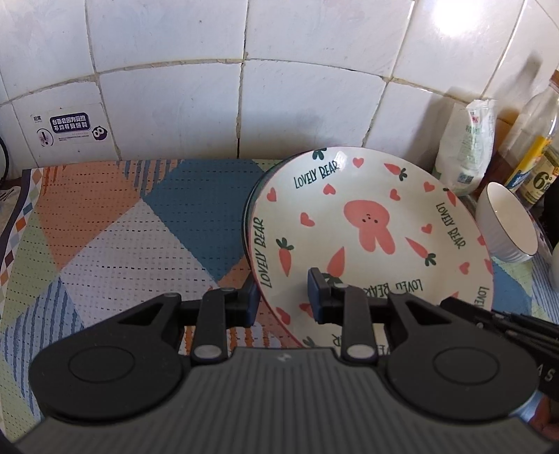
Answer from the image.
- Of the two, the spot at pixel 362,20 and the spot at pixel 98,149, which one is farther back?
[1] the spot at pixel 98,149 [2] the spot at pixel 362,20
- 1
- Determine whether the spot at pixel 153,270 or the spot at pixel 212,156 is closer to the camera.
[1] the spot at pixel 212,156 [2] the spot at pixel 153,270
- 2
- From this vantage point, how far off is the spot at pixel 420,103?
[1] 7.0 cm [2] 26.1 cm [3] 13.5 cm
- 2
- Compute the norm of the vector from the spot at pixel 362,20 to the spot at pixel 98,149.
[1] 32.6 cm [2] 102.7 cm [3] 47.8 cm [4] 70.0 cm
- 1
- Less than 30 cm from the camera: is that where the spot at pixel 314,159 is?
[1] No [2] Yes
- 2
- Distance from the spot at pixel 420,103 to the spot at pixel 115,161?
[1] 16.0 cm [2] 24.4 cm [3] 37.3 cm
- 3
